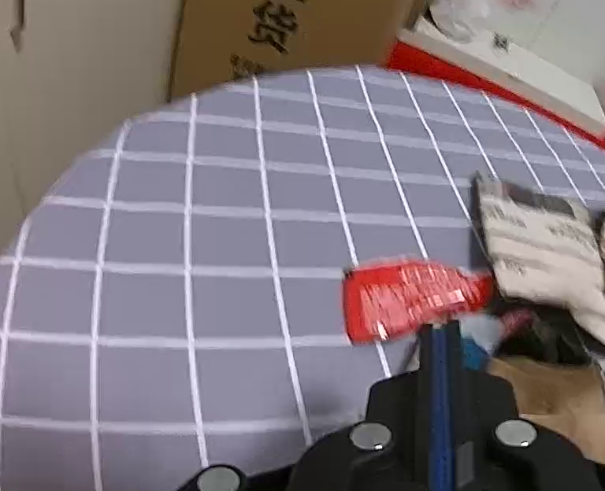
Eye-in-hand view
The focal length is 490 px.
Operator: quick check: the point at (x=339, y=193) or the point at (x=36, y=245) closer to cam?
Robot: the point at (x=36, y=245)
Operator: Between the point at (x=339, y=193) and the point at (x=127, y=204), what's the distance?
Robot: 4.4 inches
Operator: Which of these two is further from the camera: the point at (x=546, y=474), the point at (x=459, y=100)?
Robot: the point at (x=459, y=100)
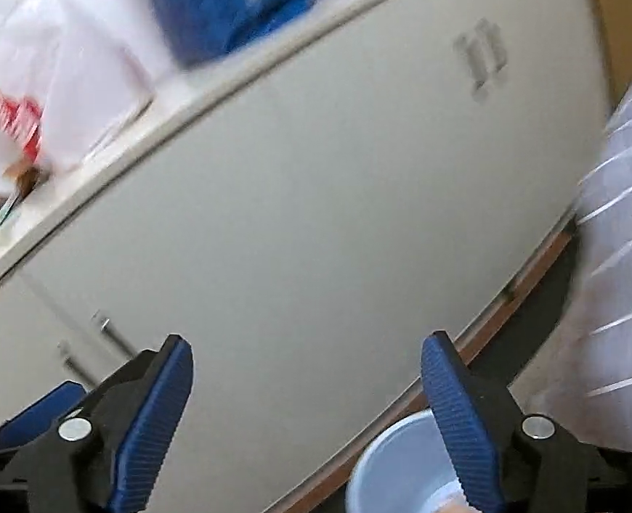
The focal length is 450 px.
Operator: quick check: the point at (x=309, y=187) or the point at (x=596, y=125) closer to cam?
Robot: the point at (x=309, y=187)
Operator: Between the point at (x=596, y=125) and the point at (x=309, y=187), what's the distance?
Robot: 35.2 inches
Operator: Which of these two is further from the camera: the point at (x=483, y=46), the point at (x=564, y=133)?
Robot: the point at (x=564, y=133)
